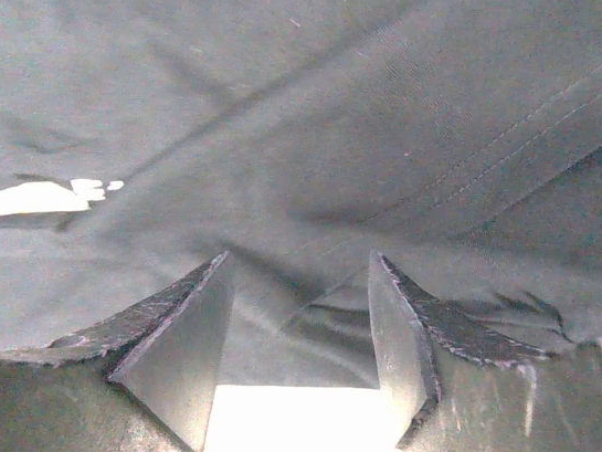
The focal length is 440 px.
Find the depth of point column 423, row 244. 0.176 m
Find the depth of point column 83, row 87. 0.195 m
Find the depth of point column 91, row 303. 0.247 m
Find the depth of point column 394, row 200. 0.172 m
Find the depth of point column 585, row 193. 0.151 m
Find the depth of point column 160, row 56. 0.178 m
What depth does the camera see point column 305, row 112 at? 0.169 m
